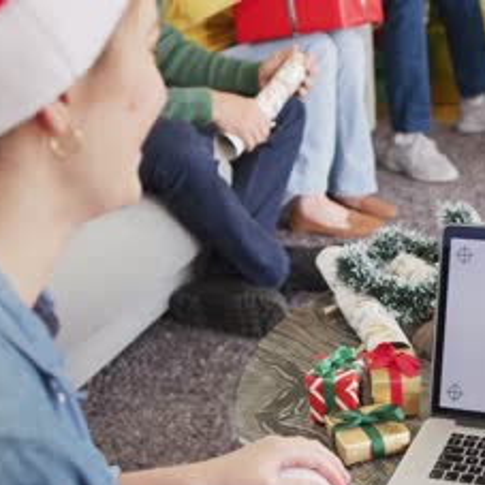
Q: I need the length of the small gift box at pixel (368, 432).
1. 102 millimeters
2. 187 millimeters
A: 1. 102 millimeters
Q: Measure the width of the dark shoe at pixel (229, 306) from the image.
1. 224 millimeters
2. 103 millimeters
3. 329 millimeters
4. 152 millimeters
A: 2. 103 millimeters
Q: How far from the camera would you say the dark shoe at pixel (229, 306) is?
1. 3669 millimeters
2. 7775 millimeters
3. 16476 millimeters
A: 1. 3669 millimeters
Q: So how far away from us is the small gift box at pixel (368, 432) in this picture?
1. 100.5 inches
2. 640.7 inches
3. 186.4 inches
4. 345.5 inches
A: 1. 100.5 inches
